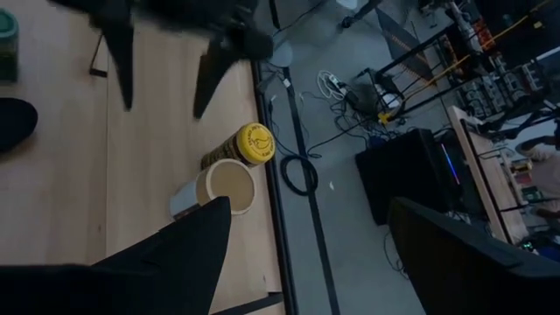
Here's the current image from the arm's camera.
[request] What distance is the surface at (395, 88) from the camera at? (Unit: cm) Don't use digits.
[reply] Two hundred seventy-six centimetres.
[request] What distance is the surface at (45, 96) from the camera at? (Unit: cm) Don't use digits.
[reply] Forty-three centimetres.
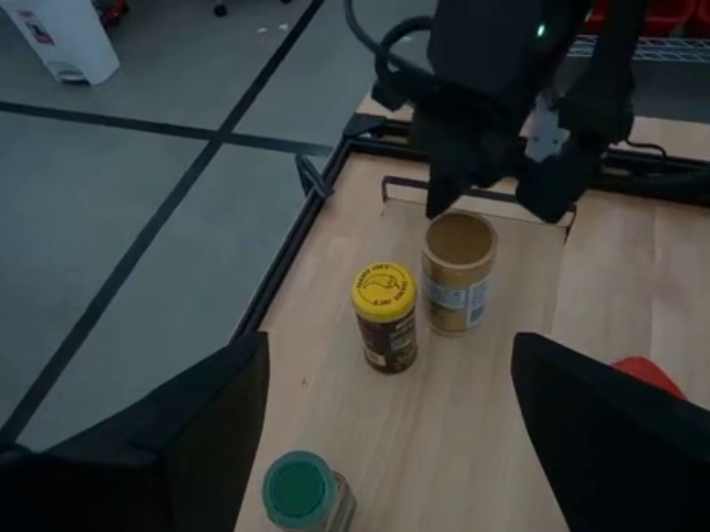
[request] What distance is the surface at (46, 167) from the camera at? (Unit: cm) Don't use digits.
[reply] Two hundred twenty-two centimetres.
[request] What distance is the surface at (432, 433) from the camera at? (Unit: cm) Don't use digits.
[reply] Forty-one centimetres.
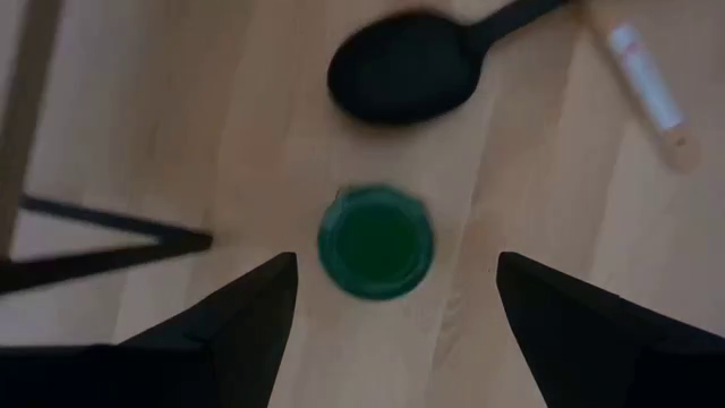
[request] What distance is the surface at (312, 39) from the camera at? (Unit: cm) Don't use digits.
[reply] Twenty-four centimetres.
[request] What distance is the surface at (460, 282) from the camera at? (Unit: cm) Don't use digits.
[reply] Twenty-four centimetres.
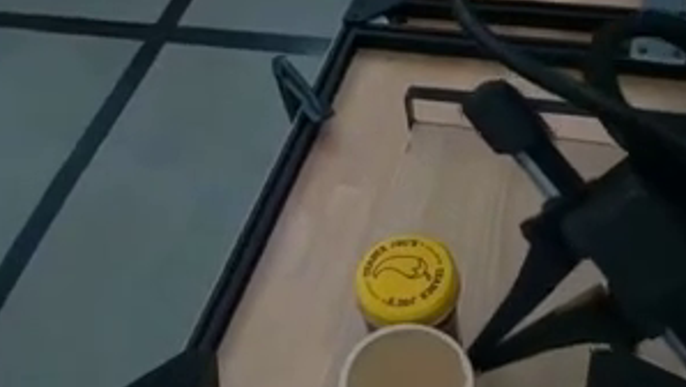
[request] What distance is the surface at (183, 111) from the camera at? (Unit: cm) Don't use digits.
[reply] Two hundred two centimetres.
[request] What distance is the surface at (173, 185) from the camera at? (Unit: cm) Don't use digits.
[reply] One hundred eighty-five centimetres.
